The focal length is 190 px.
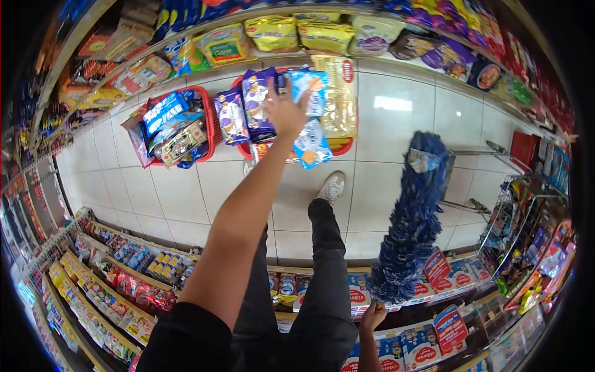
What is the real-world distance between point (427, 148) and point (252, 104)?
429 millimetres

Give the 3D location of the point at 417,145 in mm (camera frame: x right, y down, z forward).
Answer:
(243, -79, 305)

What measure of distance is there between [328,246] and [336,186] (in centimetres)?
31.4

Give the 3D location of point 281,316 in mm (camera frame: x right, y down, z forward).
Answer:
(-46, 655, 800)

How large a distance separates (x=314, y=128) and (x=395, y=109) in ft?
1.66

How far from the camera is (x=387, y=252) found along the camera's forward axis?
379mm

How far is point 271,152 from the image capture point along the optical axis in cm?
33.7

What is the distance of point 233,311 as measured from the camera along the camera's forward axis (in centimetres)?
17.2

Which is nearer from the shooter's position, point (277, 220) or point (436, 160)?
point (436, 160)

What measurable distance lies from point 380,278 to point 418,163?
0.27 m

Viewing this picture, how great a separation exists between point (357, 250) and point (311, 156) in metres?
0.80

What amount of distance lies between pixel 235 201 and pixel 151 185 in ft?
3.88

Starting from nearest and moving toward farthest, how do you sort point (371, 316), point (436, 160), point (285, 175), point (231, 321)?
point (231, 321), point (436, 160), point (371, 316), point (285, 175)

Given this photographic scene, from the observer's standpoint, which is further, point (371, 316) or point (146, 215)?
point (146, 215)

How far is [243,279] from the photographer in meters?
0.21

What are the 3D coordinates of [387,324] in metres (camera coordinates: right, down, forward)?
(0.694, 0.993, 0.975)

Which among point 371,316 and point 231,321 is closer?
point 231,321

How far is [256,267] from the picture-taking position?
1.468 feet

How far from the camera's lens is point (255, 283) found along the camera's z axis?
430 millimetres

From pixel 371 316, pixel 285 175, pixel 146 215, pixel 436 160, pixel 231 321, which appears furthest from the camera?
pixel 146 215

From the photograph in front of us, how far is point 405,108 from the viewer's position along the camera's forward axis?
68.2 cm

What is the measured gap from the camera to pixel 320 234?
26.94 inches

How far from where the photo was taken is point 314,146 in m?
0.47
